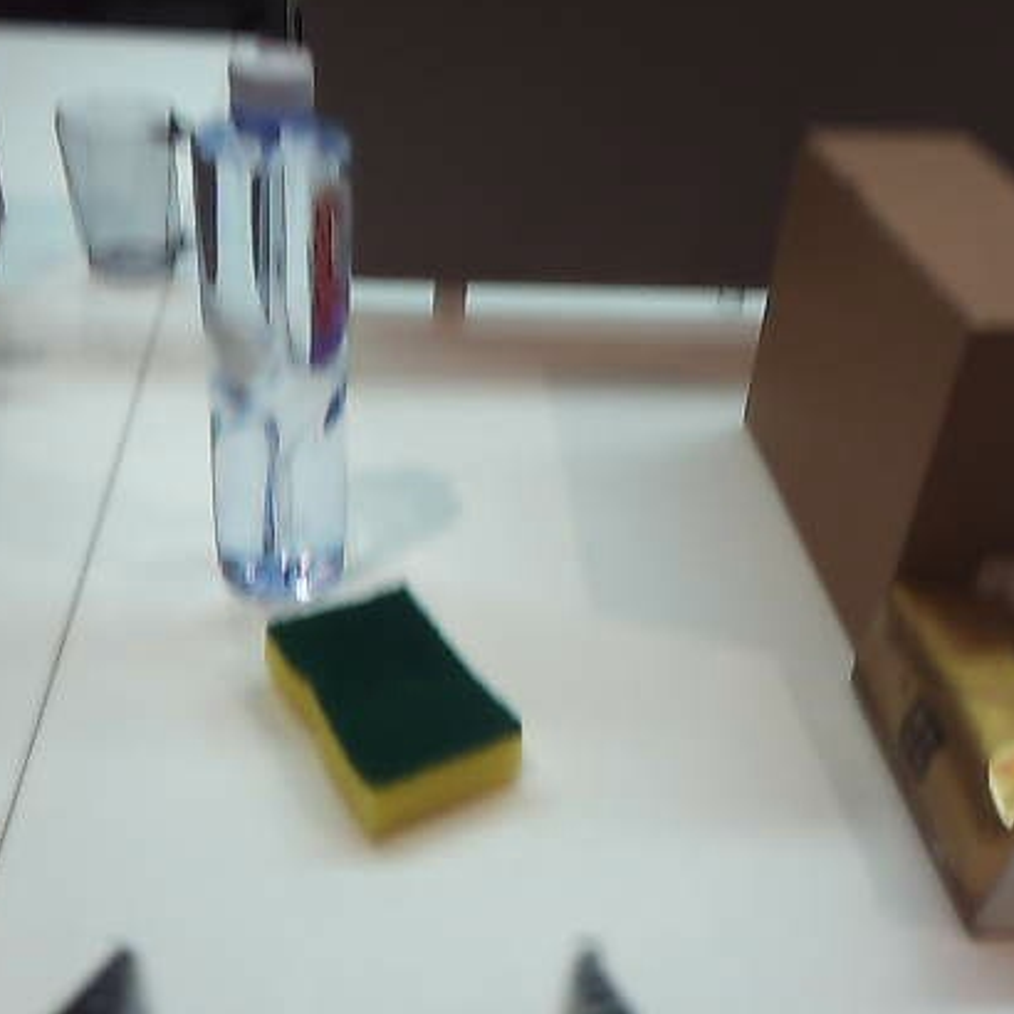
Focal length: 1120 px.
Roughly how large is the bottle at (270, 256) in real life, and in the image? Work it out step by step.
Actual size ~ 24.2 cm
Endpoints: (270, 48), (270, 599)
Size in pixels = 599 - 48 = 551 px
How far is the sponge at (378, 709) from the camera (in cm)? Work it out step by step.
Actual size ~ 6.9 cm
Endpoints: (321, 744), (461, 660)
Size in pixels = sqrt((461 - 321)**2 + (744 - 660)**2) = 163 px
Distance from the camera = focal length * actual size / size in pixels = 1120 * 6.9 / 163 = 47.4 cm
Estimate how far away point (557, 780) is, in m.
0.461
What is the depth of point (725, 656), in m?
0.531
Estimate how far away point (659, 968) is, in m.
0.393
